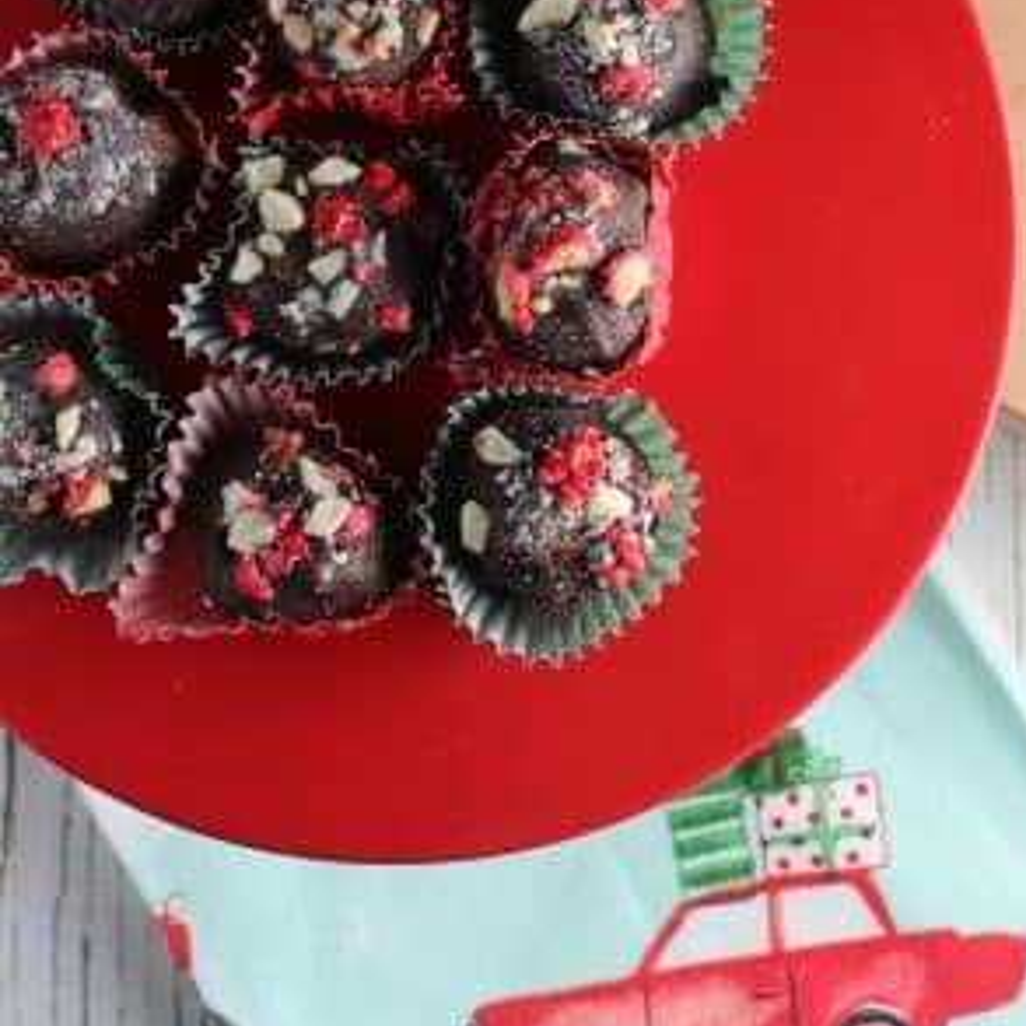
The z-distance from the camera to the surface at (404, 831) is 52.1 centimetres.
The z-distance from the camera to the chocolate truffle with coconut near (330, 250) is 49.7 centimetres.
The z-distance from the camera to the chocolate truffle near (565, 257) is 49.1 centimetres.
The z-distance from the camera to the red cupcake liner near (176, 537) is 51.7 centimetres.
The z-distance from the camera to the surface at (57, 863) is 62.9 centimetres.
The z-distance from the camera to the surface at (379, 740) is 52.0 centimetres.
